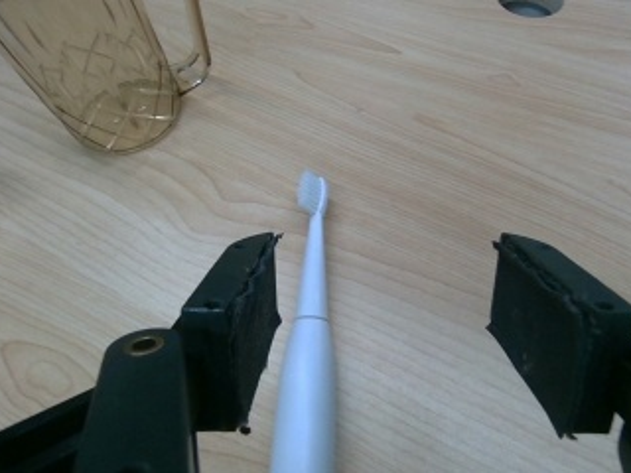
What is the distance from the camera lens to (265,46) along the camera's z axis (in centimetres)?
31.6

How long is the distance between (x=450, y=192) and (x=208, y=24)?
232 mm

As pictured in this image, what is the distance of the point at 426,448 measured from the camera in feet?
0.57

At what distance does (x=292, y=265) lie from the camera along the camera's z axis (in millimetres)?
222

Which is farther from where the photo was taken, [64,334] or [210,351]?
[64,334]

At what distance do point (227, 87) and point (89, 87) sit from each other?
0.298 feet

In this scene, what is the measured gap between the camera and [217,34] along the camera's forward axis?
0.33 m

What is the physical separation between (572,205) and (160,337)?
0.740 ft

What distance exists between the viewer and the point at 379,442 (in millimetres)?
176

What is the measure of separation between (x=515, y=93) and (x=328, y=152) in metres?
0.13

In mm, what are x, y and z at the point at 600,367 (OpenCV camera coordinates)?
(47, 22, 67)

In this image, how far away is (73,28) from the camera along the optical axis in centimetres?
20.3

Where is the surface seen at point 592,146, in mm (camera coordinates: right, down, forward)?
(164, -53, 240)

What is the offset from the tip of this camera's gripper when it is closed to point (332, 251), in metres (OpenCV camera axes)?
(-0.008, 0.001, 0.112)

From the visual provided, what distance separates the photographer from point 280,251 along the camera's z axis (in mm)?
227

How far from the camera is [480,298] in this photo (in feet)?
0.66

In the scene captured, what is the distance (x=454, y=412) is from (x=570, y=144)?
17.2cm

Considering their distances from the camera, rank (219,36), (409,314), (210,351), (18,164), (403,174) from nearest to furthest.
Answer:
(210,351) → (409,314) → (403,174) → (18,164) → (219,36)

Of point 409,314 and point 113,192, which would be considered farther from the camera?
point 113,192

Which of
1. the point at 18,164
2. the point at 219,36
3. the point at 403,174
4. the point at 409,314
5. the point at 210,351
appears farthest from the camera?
the point at 219,36

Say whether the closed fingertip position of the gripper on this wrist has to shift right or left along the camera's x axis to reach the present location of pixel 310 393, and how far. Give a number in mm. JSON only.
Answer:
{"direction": "left", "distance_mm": 19}

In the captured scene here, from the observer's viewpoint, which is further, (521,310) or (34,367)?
(34,367)

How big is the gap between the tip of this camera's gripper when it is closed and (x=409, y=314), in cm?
10.0

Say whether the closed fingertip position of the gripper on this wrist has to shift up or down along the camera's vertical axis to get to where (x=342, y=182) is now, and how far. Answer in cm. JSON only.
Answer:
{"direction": "up", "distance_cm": 3.8}

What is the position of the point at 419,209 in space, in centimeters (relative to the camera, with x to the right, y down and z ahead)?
(5.7, -1.5, 23.1)

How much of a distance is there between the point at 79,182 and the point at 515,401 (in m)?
0.26

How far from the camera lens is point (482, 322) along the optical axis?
196mm
